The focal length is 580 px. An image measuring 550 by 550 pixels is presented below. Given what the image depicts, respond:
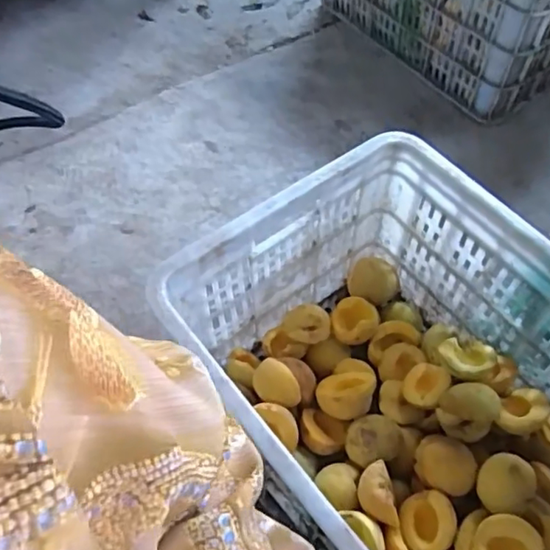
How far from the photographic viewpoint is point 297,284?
759 millimetres

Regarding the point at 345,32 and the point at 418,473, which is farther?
the point at 345,32

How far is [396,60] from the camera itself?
119.4cm

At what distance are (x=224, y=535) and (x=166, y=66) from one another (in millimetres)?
1161

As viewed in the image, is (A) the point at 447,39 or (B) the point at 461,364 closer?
(B) the point at 461,364

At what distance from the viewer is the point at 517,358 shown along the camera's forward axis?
691 mm

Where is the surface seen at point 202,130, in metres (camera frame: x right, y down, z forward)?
(-0.128, -0.262, 1.060)

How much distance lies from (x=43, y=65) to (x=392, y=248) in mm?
869

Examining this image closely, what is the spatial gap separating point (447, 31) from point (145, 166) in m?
0.60

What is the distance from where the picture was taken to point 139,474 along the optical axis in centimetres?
17.0

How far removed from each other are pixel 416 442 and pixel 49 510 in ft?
2.07

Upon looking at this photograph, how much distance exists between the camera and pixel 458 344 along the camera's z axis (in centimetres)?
71.2

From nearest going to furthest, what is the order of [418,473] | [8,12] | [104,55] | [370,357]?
[418,473] → [370,357] → [104,55] → [8,12]

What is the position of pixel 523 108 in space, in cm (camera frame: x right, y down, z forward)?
(49.6, -33.2, 111.6)

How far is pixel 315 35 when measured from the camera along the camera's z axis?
4.113 ft

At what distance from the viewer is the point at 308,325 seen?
75.3 centimetres

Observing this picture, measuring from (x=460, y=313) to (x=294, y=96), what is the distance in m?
0.59

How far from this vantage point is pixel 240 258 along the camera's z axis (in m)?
0.62

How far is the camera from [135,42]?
125.7 centimetres

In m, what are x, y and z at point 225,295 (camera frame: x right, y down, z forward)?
(-0.054, 0.023, 0.663)

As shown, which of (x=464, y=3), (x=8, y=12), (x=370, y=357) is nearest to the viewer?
(x=370, y=357)

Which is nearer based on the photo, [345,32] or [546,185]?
[546,185]

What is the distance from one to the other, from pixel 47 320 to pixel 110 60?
1.19 m
